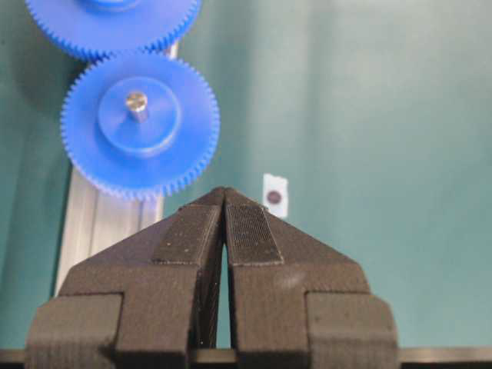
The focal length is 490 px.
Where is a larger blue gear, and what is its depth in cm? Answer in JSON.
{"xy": [149, 159], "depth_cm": 28.6}
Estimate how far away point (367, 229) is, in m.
0.358
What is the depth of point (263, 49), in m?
0.382
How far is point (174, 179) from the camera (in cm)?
28.4
